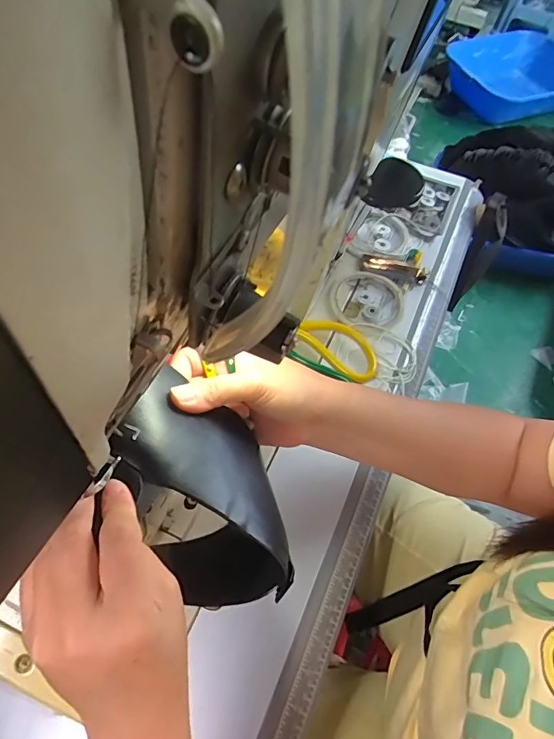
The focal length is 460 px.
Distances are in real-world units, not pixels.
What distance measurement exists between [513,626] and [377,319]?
1.172 feet

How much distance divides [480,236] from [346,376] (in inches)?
15.20

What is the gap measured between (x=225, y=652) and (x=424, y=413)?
249 millimetres

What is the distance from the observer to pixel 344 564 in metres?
0.426

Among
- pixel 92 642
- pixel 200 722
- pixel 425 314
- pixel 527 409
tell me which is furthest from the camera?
pixel 527 409

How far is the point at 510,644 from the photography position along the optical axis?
0.275m

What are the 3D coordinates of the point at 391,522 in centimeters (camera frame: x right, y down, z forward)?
(14.1, 18.9, 57.6)

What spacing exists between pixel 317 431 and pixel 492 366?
1359 millimetres

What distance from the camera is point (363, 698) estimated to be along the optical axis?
0.497 m

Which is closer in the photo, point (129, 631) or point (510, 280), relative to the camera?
point (129, 631)

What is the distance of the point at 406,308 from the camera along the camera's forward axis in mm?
580

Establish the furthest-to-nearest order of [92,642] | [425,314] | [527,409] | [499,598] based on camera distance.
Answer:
1. [527,409]
2. [425,314]
3. [499,598]
4. [92,642]

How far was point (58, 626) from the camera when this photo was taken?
0.655ft

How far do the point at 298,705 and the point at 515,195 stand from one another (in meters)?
1.493

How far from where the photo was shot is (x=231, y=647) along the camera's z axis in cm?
37.0

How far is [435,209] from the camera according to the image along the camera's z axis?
2.227 ft

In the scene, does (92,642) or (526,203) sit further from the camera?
(526,203)

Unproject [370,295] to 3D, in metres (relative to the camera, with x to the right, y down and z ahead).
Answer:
(0.118, -0.093, 0.585)

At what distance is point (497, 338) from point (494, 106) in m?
1.267

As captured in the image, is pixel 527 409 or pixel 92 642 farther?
pixel 527 409

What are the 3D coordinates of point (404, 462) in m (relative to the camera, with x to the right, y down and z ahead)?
(0.103, 0.075, 0.375)

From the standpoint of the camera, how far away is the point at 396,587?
22.19 inches

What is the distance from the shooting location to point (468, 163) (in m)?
1.620
